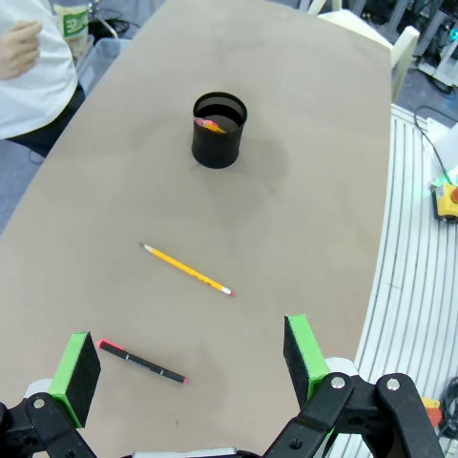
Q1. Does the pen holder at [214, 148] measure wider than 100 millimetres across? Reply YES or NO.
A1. NO

